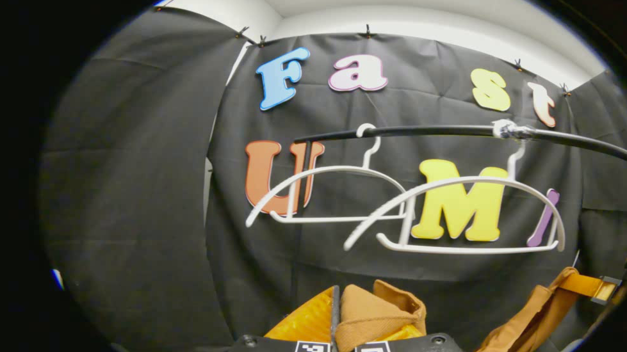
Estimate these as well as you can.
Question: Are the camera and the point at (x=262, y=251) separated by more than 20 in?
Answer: yes

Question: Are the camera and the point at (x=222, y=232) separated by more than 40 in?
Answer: no

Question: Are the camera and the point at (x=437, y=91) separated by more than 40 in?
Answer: no

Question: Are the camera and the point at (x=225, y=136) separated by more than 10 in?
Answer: yes

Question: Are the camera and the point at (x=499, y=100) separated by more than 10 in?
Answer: yes

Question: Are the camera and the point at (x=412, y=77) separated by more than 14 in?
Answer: yes

